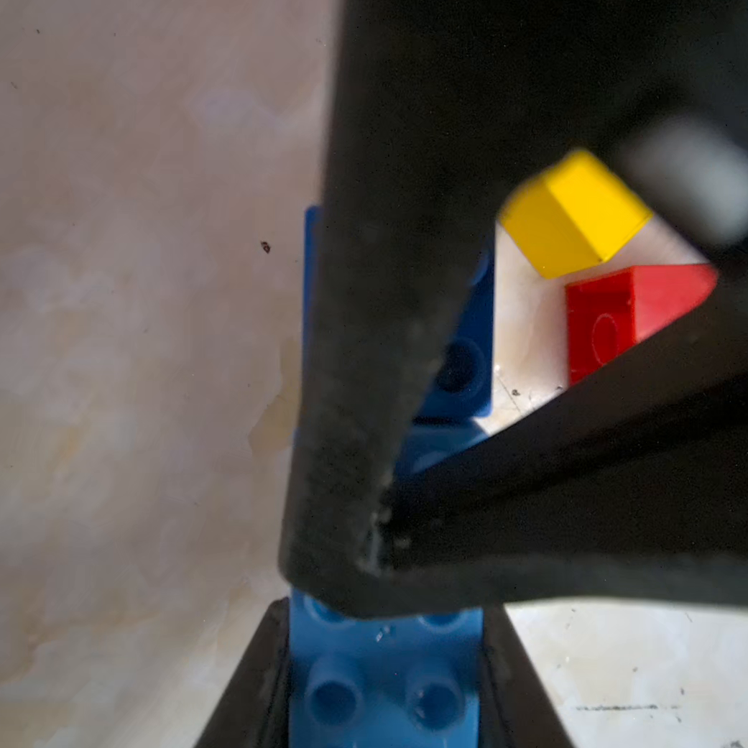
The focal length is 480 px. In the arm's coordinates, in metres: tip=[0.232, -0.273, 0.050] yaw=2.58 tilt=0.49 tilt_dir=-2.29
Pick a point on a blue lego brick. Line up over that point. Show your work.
Blue lego brick: pixel (382, 698)
Where the gripper would land: (373, 630)
Error right in the image ≈ -0.001 m
Error up in the image ≈ -0.001 m
Image right, in the arm's axes = (cos(yaw), sin(yaw)) = (cos(2.58), sin(2.58)) = (-0.846, 0.533)
Image up, in the arm's axes = (-sin(yaw), cos(yaw)) = (-0.533, -0.846)
Move = error right × image right + error up × image up = -0.001 × (-0.846, 0.533) + (-0.001) × (-0.533, -0.846) = (0.001, 0.000) m
Goal = tip + move = (0.232, -0.273) + (0.001, 0.000) = (0.233, -0.273) m
Distance to move = √(0.001² + 0.000²) = 0.001 m
Already lined up (within 0.02 m)? 0.001 < 0.02, so yes
